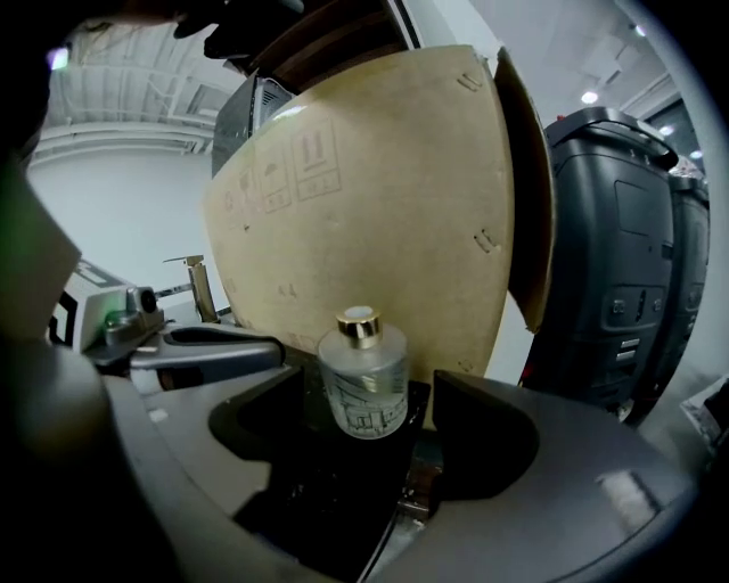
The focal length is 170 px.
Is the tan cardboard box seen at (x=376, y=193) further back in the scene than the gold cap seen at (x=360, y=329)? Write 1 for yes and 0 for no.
1
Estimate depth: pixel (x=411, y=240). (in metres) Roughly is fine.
Looks like 0.13 m.
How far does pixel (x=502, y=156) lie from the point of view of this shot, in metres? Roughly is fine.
Looks like 0.09 m.
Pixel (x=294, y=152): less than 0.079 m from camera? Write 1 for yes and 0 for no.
0
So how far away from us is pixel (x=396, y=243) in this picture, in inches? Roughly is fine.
5 in from the camera.
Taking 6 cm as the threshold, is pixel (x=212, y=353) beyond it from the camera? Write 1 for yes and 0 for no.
1
